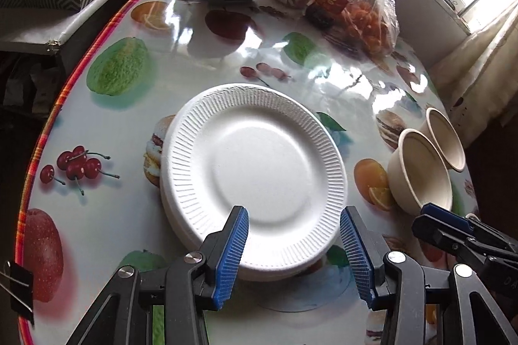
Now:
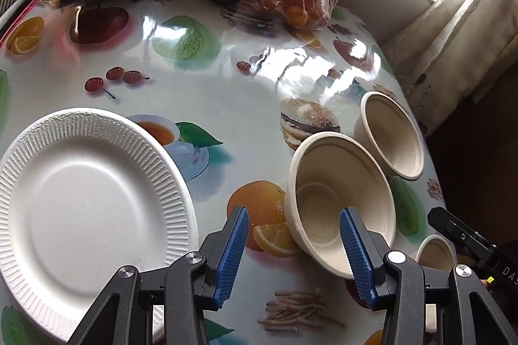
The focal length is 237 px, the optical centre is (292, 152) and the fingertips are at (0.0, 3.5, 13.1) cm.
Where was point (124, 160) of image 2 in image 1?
[293, 128]
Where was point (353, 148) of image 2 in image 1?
[426, 143]
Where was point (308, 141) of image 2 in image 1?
[406, 131]
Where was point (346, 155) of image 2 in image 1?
[422, 148]
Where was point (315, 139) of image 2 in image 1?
[406, 132]
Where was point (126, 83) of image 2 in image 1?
[275, 77]
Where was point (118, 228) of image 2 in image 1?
[292, 176]
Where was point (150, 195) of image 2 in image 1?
[315, 155]
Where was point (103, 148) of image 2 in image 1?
[279, 118]
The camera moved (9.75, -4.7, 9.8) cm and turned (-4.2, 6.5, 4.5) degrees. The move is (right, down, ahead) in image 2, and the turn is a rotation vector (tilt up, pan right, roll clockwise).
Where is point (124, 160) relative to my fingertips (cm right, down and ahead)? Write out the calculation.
In image 1: (293, 128)
Lens distortion: too large to triangulate
Depth: about 14.2 cm
Right of the camera: about -12.4 cm
Down from the camera: about 0.6 cm
From the fingertips = (right, down, depth) - fingertips = (-12.4, 0.6, 14.2) - (0.0, 3.5, 13.1) = (-12.4, -2.9, 1.1) cm
Between the fingers? no
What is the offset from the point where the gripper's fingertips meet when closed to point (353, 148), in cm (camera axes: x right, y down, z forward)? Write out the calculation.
In image 1: (426, 143)
Lens distortion: too large to triangulate
Depth: about 23.1 cm
Right of the camera: about 6.1 cm
Down from the camera: about -0.3 cm
From the fingertips = (right, down, depth) - fingertips = (6.1, -0.3, 23.1) - (0.0, 3.5, 13.1) = (6.1, -3.8, 10.0) cm
Between the fingers? no
